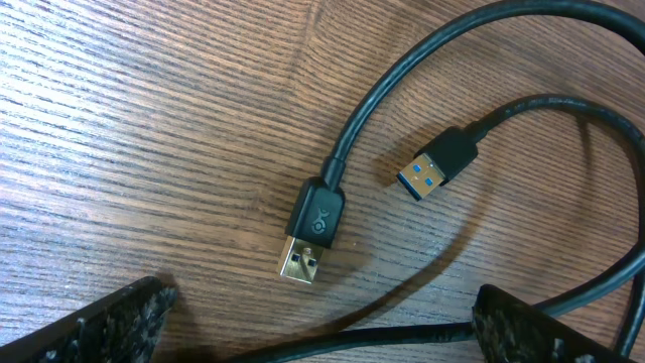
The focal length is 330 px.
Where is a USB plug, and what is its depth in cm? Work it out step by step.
Location: (448, 152)
Endpoints: (425, 146), (451, 179)
Size in pixels = sqrt((451 - 425)^2 + (179 - 146)^2) = 42 px
True size ≈ 1.4 cm
Distance from the camera = focal length * true size / size in pixels = 330 * 1.4 / 42 = 11.0 cm
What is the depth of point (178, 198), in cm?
9.9
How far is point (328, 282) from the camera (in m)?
0.115
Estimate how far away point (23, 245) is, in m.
0.087
